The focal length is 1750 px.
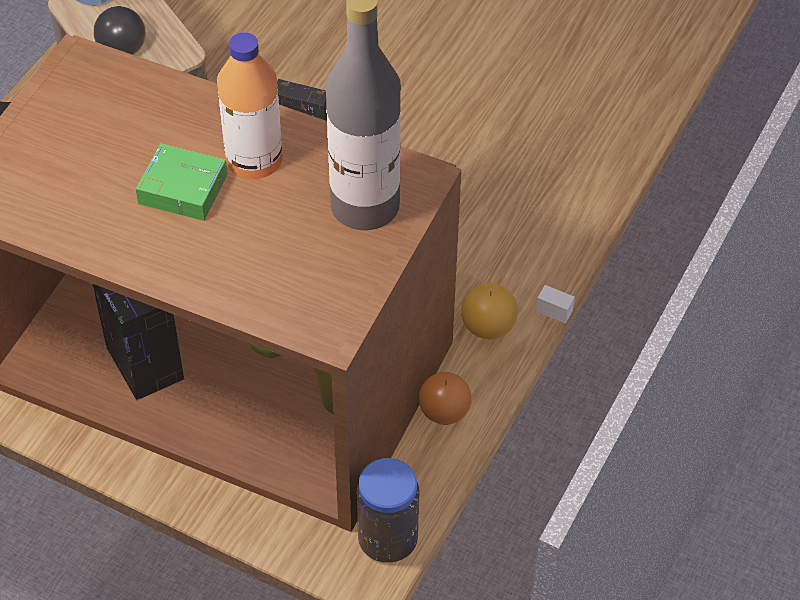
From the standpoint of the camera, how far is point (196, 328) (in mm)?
2206

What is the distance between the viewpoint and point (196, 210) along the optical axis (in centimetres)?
189.3

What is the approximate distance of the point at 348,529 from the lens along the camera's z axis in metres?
2.048

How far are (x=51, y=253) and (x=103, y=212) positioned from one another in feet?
0.250

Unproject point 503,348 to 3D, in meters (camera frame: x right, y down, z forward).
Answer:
(0.131, 0.061, 2.211)

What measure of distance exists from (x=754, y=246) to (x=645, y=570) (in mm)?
558

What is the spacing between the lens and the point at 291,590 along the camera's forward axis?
2.020 metres

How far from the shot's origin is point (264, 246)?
1.883m

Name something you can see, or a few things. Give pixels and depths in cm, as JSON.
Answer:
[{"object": "block", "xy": [555, 304], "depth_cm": 221.7}]

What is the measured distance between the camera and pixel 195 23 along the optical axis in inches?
100.77

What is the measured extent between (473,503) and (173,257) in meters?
1.153

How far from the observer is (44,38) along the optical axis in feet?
11.635

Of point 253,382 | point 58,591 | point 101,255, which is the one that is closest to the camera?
point 101,255

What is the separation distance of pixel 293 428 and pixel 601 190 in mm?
564

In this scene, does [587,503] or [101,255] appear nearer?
[587,503]

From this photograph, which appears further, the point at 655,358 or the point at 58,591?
the point at 58,591

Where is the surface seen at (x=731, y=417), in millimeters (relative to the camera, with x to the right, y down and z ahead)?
(524, 186, 2767)

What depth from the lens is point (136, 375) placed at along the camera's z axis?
210.2 centimetres
